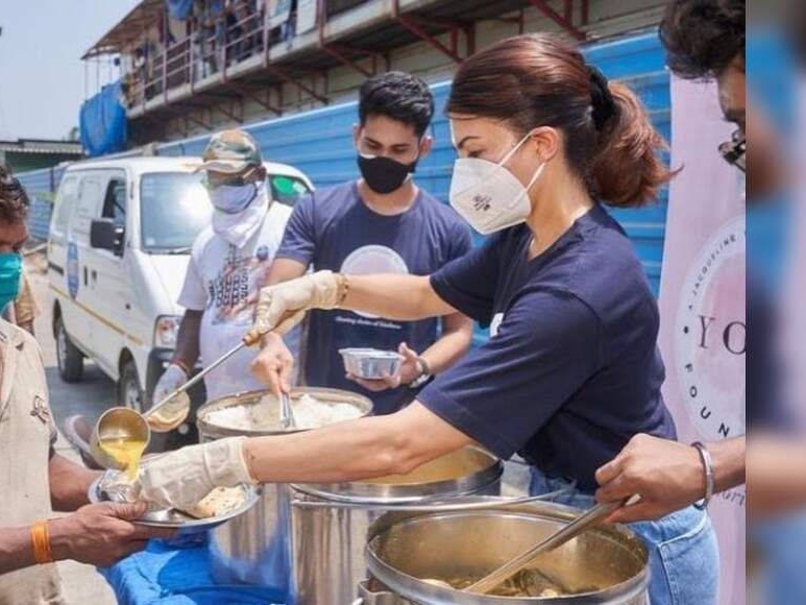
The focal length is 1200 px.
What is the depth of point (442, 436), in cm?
152.3
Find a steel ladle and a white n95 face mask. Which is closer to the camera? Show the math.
Steel ladle: pixel (550, 545), depth ≈ 142.6 cm
White n95 face mask: pixel (491, 192), depth ≈ 173.7 cm
Comparison: 142.6 < 173.7
Answer: steel ladle
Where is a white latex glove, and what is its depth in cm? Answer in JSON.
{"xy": [193, 473], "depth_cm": 158.9}
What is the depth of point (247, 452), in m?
1.57
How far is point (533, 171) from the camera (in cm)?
168.7
